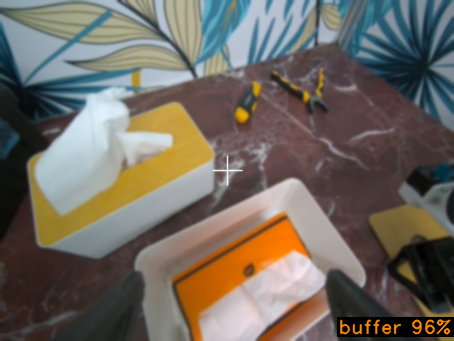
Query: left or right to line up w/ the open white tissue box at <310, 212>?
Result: Right.
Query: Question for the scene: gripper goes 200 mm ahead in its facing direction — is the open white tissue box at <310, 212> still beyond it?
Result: No.
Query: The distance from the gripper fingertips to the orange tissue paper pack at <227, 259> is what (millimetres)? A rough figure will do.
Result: 124 mm.
